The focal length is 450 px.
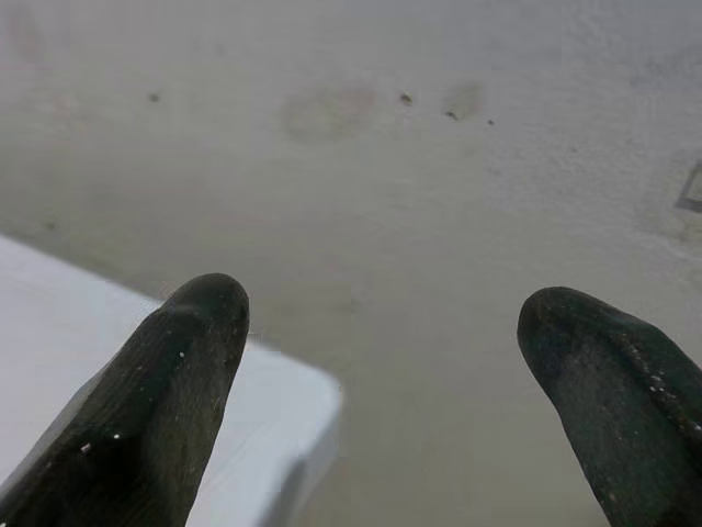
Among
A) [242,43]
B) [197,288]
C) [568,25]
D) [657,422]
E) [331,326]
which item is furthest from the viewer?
[331,326]

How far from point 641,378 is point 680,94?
0.268 meters

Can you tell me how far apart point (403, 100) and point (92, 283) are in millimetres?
242

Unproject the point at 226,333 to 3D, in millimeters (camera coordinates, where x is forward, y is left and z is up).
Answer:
(85, 24, -13)

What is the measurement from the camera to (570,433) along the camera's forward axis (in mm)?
84

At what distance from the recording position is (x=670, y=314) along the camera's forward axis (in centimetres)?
29.9

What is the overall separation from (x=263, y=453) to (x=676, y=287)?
0.278 metres

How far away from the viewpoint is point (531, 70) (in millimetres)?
282

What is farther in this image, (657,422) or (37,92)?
(37,92)

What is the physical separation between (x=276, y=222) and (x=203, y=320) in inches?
12.83

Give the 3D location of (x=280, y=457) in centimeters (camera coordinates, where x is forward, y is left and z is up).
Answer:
(18.8, 3.2, -8.1)

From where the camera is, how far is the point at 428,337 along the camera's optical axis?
0.378 m

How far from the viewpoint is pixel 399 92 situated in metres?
0.318

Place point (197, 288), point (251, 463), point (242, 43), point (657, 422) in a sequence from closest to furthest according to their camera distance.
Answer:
1. point (657, 422)
2. point (197, 288)
3. point (251, 463)
4. point (242, 43)

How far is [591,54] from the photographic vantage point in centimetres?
26.7

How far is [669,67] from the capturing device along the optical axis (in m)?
0.255

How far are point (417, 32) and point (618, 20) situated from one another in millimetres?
120

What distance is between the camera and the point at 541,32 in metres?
0.273

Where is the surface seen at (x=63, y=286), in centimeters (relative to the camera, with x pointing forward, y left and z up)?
(27.7, 18.3, -1.3)

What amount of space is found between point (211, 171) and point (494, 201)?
24.7 centimetres

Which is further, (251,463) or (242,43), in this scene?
(242,43)

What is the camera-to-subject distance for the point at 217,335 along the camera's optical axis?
7.9 cm
